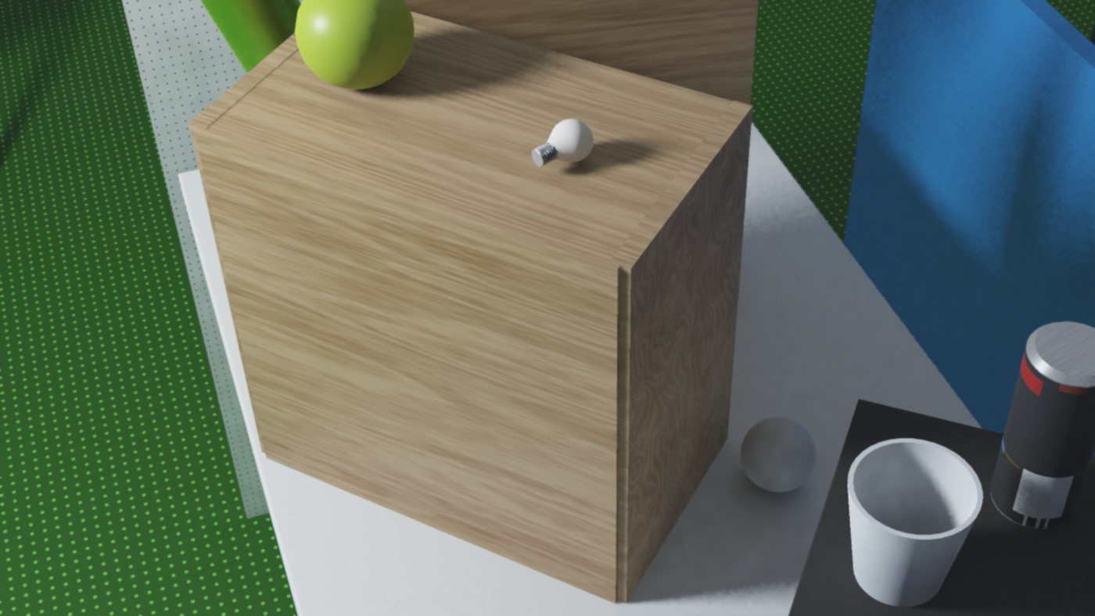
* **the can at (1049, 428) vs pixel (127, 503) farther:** pixel (127, 503)
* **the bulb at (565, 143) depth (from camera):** 96cm
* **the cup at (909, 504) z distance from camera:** 95cm
